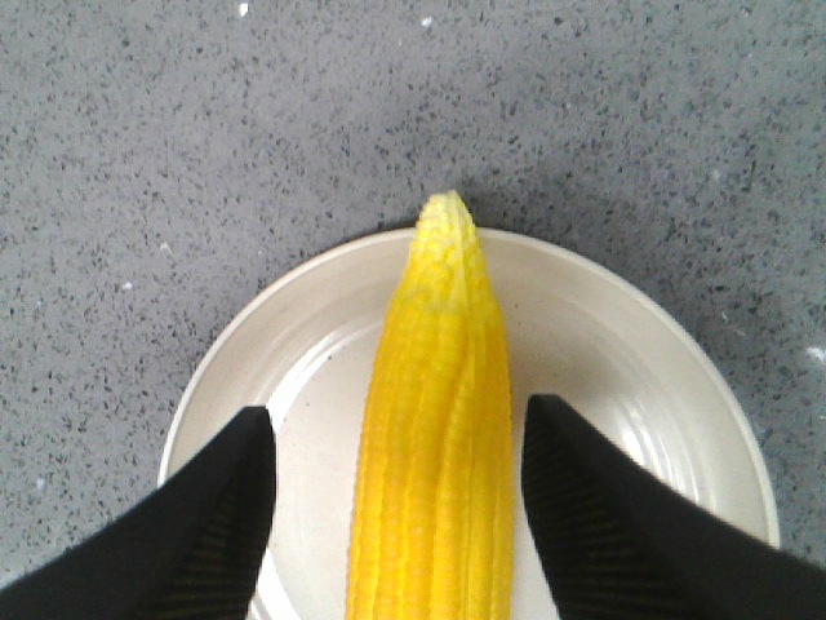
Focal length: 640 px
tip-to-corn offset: right by 0 in / down by 2 in / forward by 1 in
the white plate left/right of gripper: right
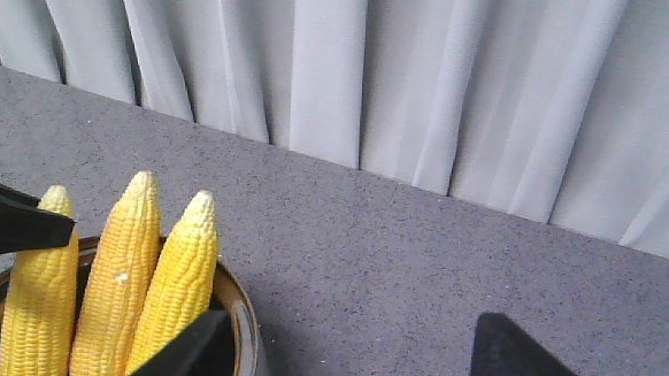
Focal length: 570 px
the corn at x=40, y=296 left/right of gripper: left
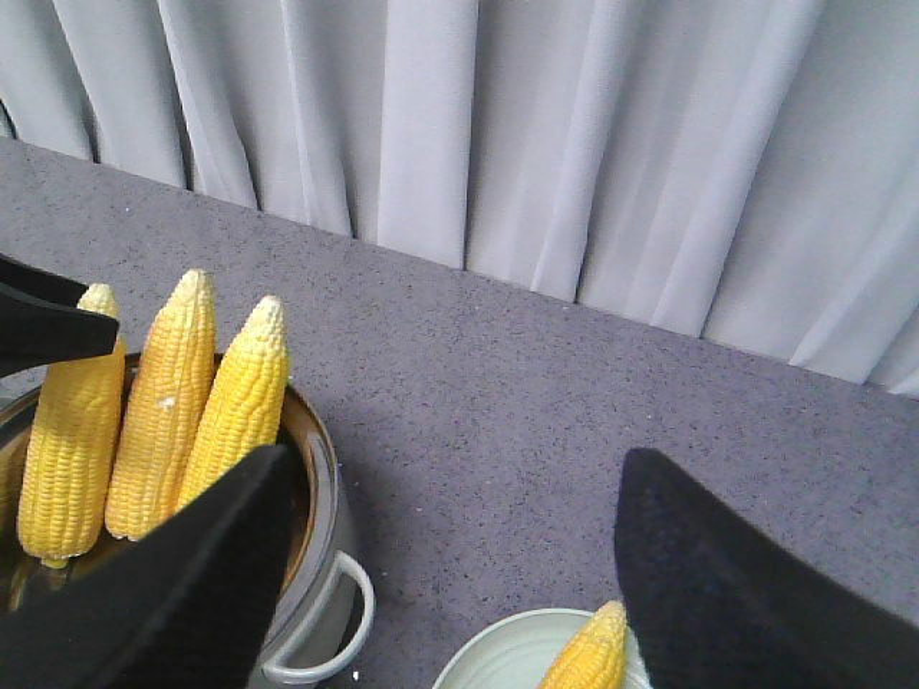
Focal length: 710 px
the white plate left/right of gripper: right
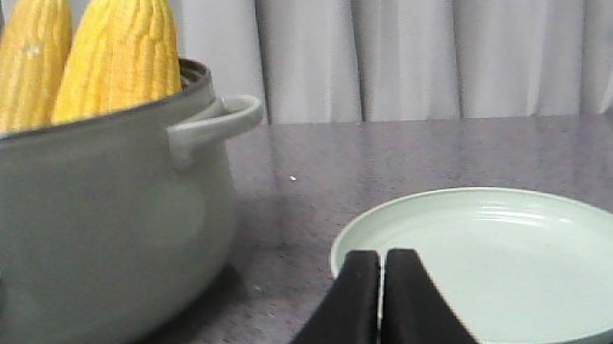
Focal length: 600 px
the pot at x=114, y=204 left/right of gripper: left
